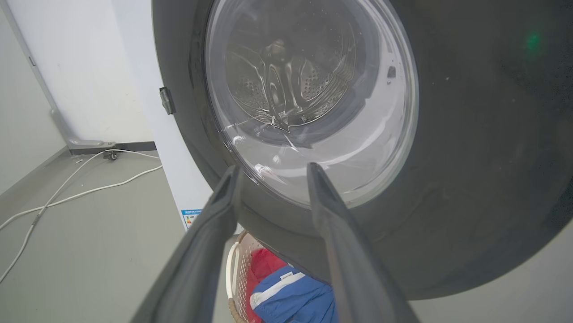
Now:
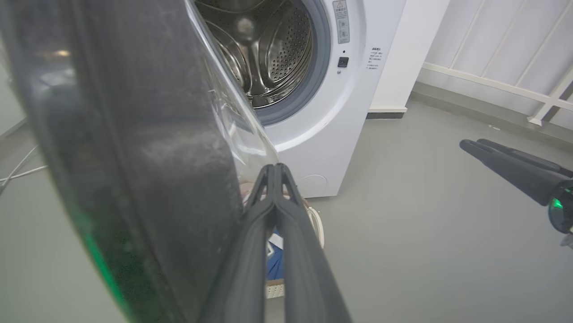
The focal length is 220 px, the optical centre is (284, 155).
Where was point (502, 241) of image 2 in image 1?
out of view
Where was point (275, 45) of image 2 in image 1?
[306, 66]
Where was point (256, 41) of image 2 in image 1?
[288, 62]
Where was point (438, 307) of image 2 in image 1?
out of view
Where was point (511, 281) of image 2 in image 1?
out of view
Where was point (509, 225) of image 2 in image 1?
out of view
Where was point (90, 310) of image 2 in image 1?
out of view
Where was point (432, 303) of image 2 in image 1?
out of view
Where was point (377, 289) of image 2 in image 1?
out of view
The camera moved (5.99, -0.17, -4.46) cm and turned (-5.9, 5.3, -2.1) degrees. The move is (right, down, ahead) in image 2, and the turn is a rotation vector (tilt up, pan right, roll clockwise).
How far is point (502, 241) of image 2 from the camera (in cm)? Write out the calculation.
In image 1: out of view, so can't triangulate
Depth by eye ≈ 70.7 cm
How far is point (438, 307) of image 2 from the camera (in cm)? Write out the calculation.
In image 1: out of view, so can't triangulate
Depth by eye ≈ 54.4 cm
